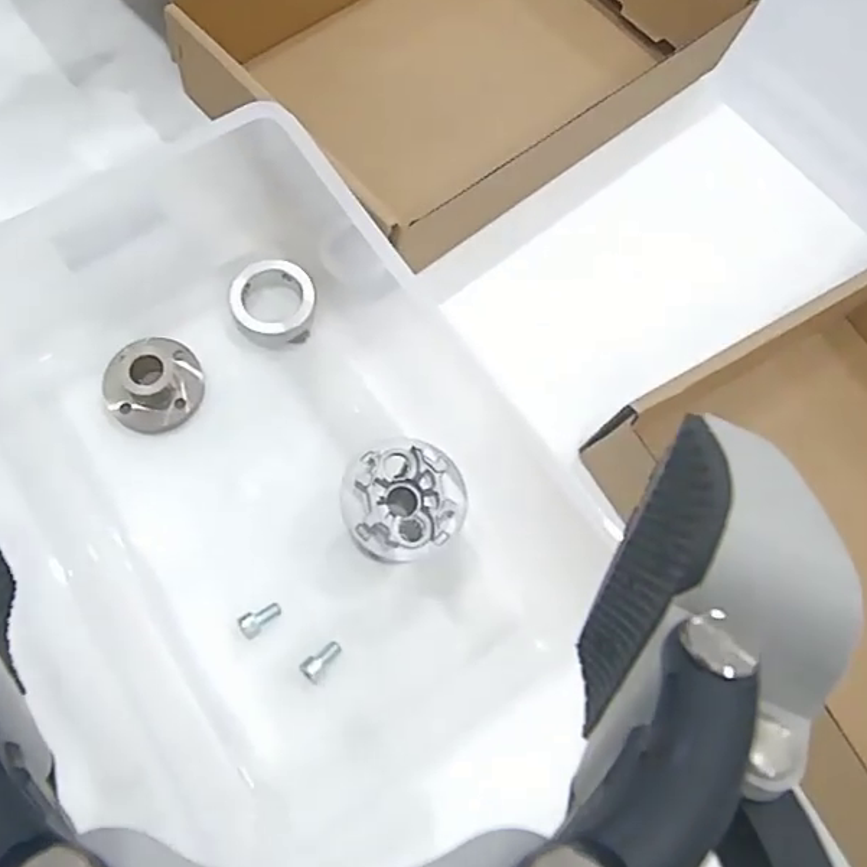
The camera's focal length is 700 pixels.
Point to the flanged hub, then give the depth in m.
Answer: (152, 385), 0.368 m
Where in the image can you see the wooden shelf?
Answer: I can't tell, because I don't see any wooden shelf.
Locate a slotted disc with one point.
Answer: (401, 501)
